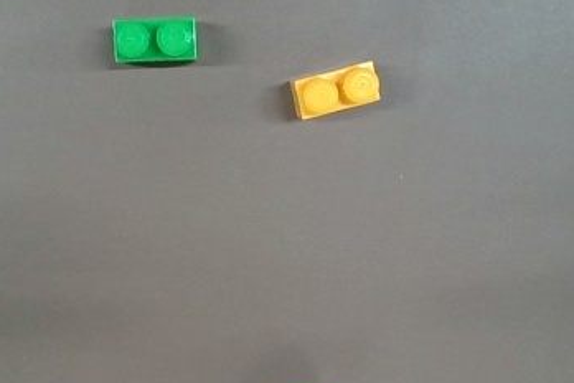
### Approaching the green brick @ (139, 40) to sweep it apart from the yellow block @ (337, 89): come at it from the right or left, in camera terms?
right

### Measuring each object's horizontal distance from the right edge of the image, which is farther, the green brick @ (139, 40) or the yellow block @ (337, 89)?
the green brick

